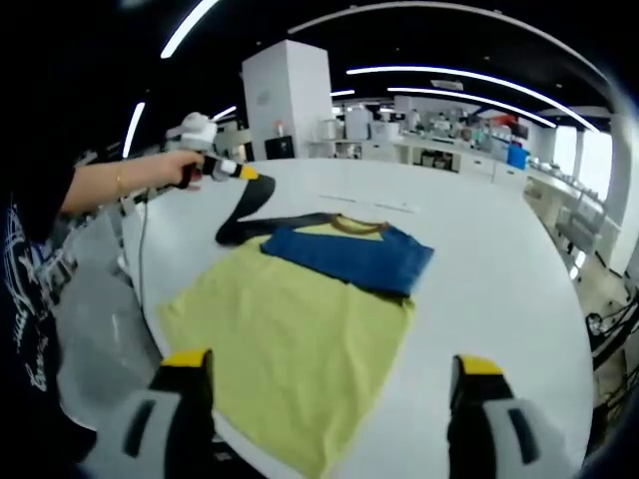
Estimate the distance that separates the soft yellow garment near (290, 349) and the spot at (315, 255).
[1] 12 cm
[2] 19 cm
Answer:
[2] 19 cm
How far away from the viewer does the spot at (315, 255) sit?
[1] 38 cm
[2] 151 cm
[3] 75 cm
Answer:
[1] 38 cm
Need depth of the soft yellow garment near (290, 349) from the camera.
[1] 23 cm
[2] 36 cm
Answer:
[1] 23 cm
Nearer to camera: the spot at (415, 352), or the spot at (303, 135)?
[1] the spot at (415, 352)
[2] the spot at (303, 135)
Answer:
[1] the spot at (415, 352)
